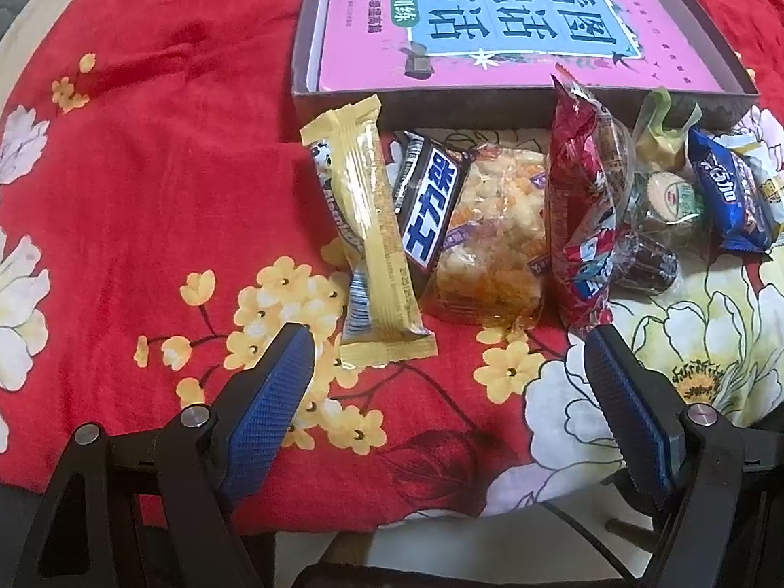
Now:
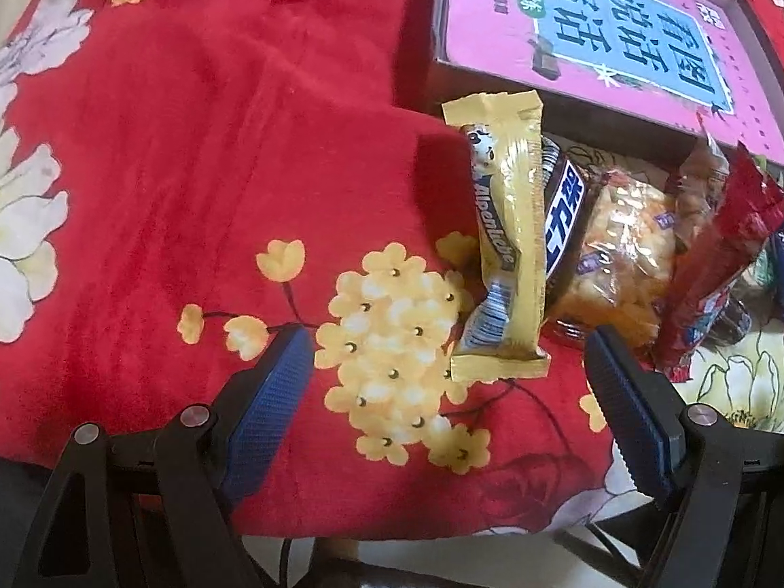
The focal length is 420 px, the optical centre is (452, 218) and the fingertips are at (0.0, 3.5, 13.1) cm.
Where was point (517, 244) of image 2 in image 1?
[361, 234]
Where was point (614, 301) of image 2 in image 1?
[485, 270]
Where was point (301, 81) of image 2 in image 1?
[199, 143]
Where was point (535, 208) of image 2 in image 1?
[377, 198]
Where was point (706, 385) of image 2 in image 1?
[638, 341]
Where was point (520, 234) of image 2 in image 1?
[363, 224]
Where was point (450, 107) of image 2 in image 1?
[305, 131]
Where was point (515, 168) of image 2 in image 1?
[358, 168]
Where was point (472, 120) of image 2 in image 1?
[319, 137]
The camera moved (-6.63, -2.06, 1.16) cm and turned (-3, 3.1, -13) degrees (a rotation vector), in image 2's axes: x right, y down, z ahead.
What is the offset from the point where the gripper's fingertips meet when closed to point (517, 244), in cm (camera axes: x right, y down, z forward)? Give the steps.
In image 1: (361, 234)
Lens distortion: small
Corrected for the turn = (361, 234) rotated by (3, -3.1, 13) degrees = (338, 188)
Parallax in x = 338 - 517 = -179 px
Pixels from centre = 338 - 452 = -114 px
Depth = (focal length × move right - pixels from centre × move ahead) / parallax = (420 × (-6.63) - (-114) × 1.16) / (-179) = (-2784.6 - (-132.24)) / (-179) = -2652.36 / (-179) = 14.8 cm
Right of the camera = (x - centre x) × depth / focal length = (517 - 452) × 14.8 / 420 = 2.3 cm
Down from the camera = (y - centre y) × depth / focal length = (244 - 218) × 14.8 / 420 = 0.9 cm
Offset = (right, down, depth) - fingertips = (2.3, 0.9, 14.8) - (0.0, 3.5, 13.1) = (2.3, -2.6, 1.7) cm
Would the fingertips close on that exact spot? no
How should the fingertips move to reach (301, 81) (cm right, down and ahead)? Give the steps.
In image 1: (199, 143)
Lens distortion: too large to triangulate
Depth by eye ≈ 18.3 cm
Right of the camera ≈ -7.2 cm
Down from the camera ≈ -6.5 cm
Offset = (right, down, depth) - fingertips = (-7.2, -6.5, 18.3) - (0.0, 3.5, 13.1) = (-7.2, -10.0, 5.2) cm
Would the fingertips close on that exact spot? no
